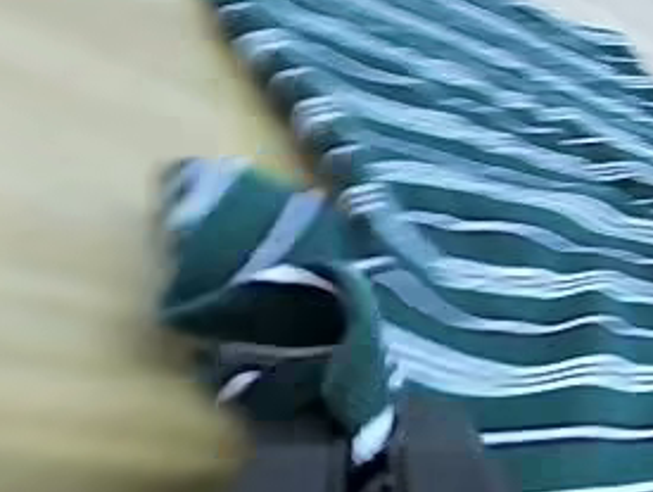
For the bunched sleeve at [260, 286] versus the point at [594, 333], the deeper object is the point at [594, 333].
Given the point at [105, 198] and the point at [74, 469], the farther one from the lens is the point at [105, 198].
Depth-wise, of the point at [369, 421] and the point at [350, 124], the nearer is the point at [369, 421].
